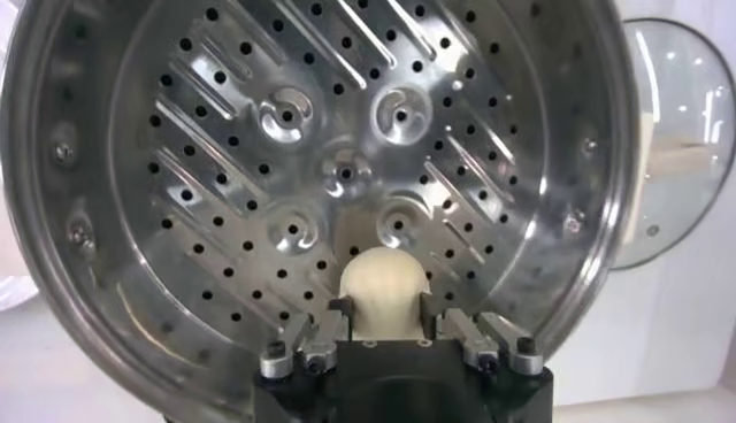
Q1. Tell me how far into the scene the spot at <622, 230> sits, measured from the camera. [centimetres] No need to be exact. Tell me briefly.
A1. Looks like 21 centimetres.

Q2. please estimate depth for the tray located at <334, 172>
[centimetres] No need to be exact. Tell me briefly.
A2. Close to 25 centimetres.

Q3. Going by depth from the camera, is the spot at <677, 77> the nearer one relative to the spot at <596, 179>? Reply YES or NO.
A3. NO

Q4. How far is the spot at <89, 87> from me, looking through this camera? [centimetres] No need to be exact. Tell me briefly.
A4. Somewhere near 19 centimetres.

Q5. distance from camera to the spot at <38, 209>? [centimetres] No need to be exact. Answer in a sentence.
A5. The spot at <38, 209> sits about 16 centimetres away.

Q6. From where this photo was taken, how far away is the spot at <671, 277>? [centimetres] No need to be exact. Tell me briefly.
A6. Approximately 49 centimetres.

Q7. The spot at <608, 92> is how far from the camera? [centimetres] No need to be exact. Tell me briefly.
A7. Around 19 centimetres.

